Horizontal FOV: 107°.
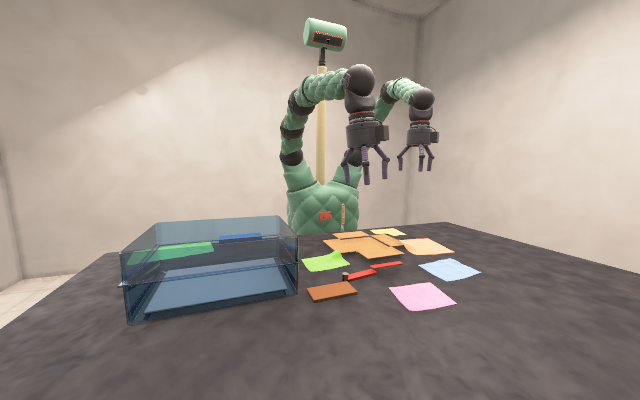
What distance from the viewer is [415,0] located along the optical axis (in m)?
2.713

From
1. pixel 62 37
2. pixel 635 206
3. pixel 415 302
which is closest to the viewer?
pixel 415 302

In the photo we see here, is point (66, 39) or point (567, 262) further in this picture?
point (66, 39)

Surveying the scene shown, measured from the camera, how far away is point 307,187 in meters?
1.179

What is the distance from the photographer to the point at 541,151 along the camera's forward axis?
193.1 cm

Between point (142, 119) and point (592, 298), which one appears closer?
point (592, 298)

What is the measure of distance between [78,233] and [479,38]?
424.3cm

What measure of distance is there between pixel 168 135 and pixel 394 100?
2.166 metres

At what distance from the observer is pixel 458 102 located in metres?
2.608

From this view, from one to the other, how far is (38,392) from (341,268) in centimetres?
53.3

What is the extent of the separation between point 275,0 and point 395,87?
229.0cm

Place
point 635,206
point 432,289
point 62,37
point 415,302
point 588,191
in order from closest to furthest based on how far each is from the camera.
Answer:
point 415,302
point 432,289
point 635,206
point 588,191
point 62,37

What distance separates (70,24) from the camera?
76.49 inches

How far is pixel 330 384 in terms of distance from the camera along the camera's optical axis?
0.986 feet

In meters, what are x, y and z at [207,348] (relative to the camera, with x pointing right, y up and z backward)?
(-0.169, -0.223, -0.356)

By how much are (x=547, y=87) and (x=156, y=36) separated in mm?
3345

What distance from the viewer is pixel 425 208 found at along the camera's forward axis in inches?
122.43

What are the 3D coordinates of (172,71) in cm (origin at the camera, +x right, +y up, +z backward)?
(-138.4, 120.6, -222.8)

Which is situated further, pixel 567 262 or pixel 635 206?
pixel 635 206

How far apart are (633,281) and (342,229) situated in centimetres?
91.3

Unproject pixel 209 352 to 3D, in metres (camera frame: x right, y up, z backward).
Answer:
(-0.162, -0.224, -0.348)

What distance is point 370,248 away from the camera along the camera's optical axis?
2.555ft

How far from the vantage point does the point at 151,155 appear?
89.10 inches
